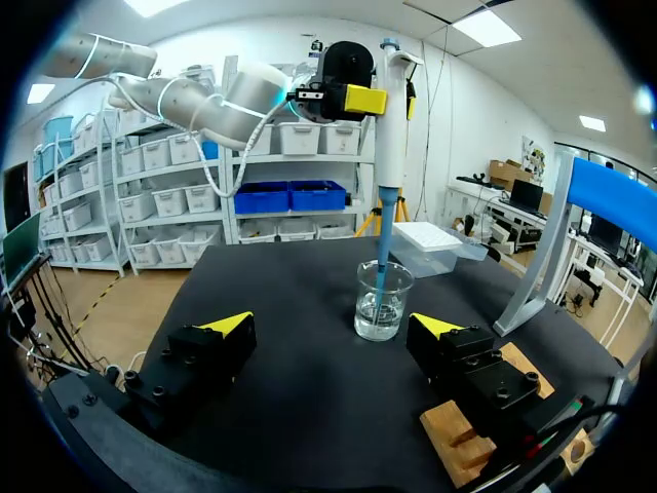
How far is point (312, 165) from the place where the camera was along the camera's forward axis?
80.09 inches

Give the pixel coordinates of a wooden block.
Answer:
[461,435]

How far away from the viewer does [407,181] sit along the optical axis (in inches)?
89.83

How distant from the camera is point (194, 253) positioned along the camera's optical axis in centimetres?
151.5

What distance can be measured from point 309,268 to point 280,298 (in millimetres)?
101

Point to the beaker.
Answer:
(382, 304)

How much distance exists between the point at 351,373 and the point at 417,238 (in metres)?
0.268

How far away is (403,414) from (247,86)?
1.605ft

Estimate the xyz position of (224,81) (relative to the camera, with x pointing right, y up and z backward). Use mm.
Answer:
(-800, 1168, -1122)

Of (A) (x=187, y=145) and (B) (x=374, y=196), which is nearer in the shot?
(A) (x=187, y=145)

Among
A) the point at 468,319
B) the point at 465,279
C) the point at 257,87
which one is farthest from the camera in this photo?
the point at 465,279

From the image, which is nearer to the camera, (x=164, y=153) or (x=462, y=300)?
(x=462, y=300)

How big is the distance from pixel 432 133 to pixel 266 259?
8.267 ft

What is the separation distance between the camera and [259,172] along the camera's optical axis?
1.930m

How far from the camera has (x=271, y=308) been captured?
0.290 metres

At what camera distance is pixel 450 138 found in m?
2.201

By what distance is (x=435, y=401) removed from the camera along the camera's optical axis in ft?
0.505

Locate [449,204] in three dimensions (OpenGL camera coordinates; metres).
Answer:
(1.474, 0.454, -2.452)

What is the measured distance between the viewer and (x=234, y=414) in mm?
136
